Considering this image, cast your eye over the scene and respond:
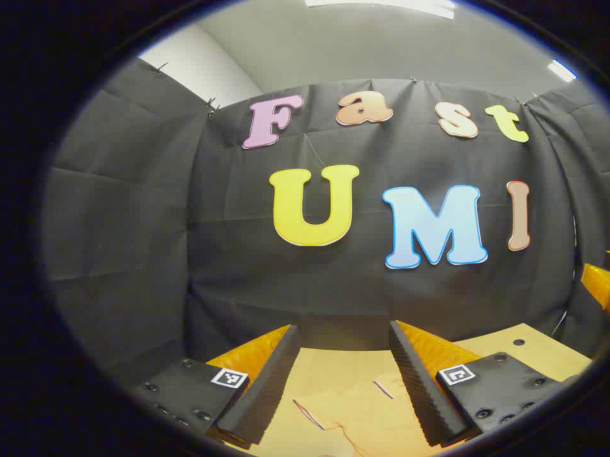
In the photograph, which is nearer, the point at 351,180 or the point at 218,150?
the point at 351,180

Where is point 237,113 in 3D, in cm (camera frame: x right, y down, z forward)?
(-48.7, -85.0, 110.3)

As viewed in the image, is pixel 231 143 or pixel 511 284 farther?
pixel 231 143

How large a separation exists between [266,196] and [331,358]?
2.601ft

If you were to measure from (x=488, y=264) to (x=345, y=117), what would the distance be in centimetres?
102.3

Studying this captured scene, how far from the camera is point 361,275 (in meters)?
0.69

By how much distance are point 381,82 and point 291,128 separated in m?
0.66

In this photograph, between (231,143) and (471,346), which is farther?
(231,143)

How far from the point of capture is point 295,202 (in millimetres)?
819

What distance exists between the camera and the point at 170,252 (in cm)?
86.3

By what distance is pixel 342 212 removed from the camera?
76.1 cm

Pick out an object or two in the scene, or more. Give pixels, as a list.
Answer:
- pale tan cloth (349, 412)
- wooden table (534, 348)

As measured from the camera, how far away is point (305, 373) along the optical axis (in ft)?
1.72

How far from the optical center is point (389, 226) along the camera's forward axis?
2.272ft

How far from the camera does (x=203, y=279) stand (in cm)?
89.6

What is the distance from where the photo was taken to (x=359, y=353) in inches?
24.29

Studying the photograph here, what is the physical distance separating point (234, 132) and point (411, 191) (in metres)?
1.03

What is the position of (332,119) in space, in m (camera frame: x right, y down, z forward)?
(0.108, -0.627, 0.881)
